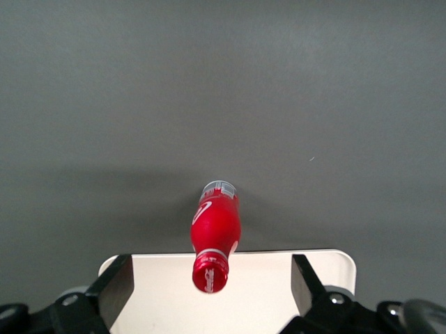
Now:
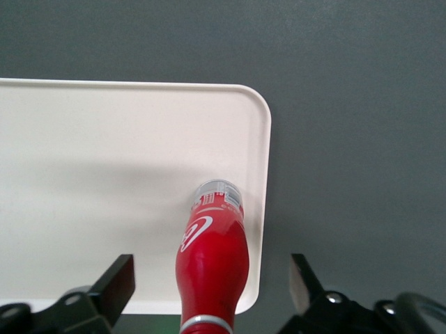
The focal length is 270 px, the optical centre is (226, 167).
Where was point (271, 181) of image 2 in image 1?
hidden
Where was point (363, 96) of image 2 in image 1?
[415, 247]
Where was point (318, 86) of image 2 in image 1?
[385, 243]
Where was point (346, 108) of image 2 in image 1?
[404, 255]
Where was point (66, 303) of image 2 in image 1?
on the gripper
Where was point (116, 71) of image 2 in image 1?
[253, 244]
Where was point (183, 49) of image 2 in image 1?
[297, 229]
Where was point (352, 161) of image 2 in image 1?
[410, 287]
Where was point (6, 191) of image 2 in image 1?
[174, 319]
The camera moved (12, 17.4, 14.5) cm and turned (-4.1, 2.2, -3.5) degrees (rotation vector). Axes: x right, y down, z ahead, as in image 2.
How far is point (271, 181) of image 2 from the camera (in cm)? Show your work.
Match in image 1: hidden, so can't triangulate
Depth ≈ 28.1 cm
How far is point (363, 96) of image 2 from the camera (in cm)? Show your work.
Match in image 1: (415, 247)
Lens distortion: small
Without the rotation = (415, 247) rotated by (4.1, -2.2, 3.5) degrees = (392, 235)
Parallax in y = 235 − 96 = 139 px
Pixels from centre = 235 − 167 = 68 px
Depth = (focal length × move down − pixels from centre × move ahead) ÷ parallax = (270 × 17.4 − 68 × 14.5) ÷ 139 = (4698 − 986) ÷ 139 = 3712 ÷ 139 = 26.7 cm
